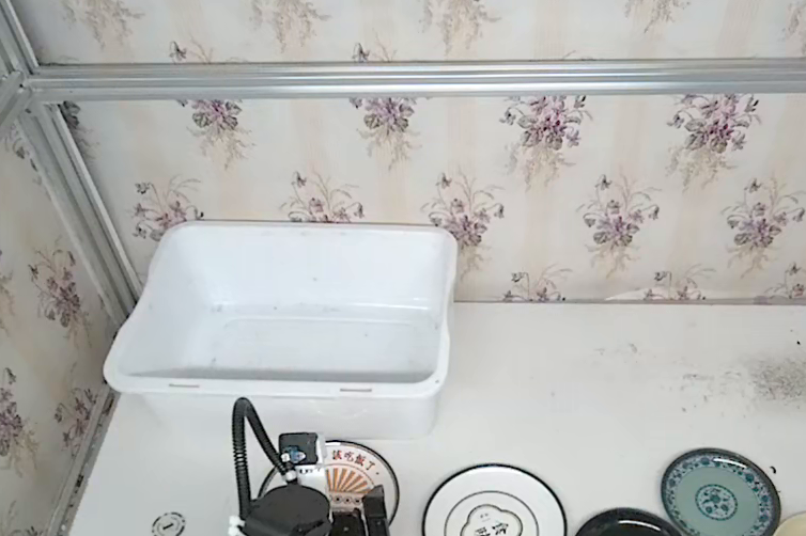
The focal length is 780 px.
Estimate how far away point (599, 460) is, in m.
1.035
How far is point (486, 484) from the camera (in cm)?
101.0
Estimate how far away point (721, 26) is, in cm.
98.6
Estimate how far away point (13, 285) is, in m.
0.974
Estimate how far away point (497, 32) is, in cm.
98.6
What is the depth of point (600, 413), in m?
1.119
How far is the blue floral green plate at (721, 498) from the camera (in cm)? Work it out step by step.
Endpoints: (667, 466), (775, 531)
True size ≈ 15.3 cm
Size in the image = √((775 − 667)² + (531 − 466)²) = 126 px
Depth = focal length × true size ÷ size in the image = 780 × 15.3 ÷ 126 = 94.7 cm
